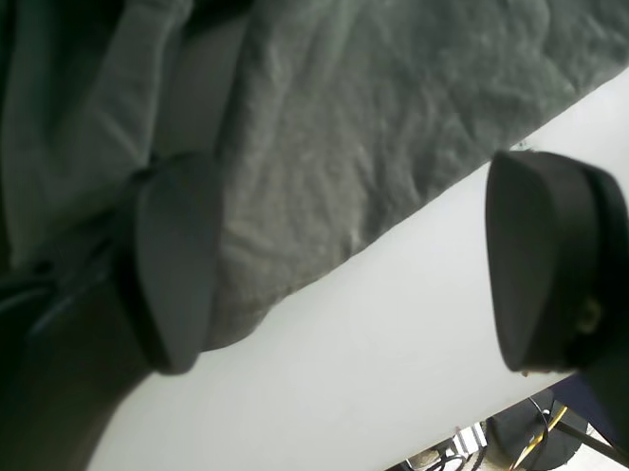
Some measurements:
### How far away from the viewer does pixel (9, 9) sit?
14.5 cm

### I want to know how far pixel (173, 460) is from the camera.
18.8 cm

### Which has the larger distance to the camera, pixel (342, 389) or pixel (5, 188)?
Pixel (342, 389)

